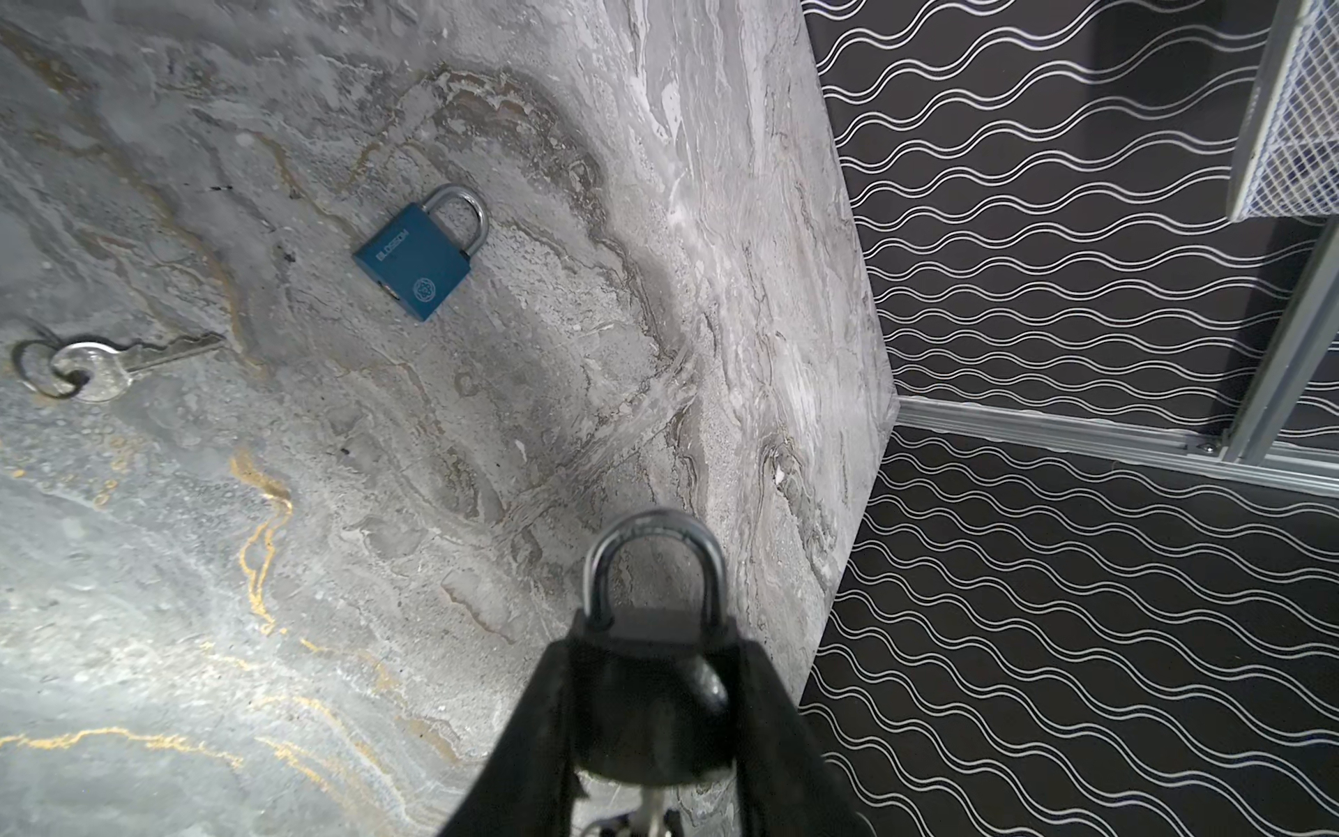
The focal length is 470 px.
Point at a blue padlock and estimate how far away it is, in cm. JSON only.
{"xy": [411, 259], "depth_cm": 20.9}
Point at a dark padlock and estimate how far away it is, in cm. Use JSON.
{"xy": [653, 660], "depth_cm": 8.0}
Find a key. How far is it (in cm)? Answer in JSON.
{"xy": [109, 367], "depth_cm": 15.7}
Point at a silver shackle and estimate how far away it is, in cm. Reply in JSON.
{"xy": [657, 521], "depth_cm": 8.4}
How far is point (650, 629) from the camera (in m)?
0.089
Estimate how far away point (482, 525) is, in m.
0.266
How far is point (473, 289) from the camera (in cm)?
24.5
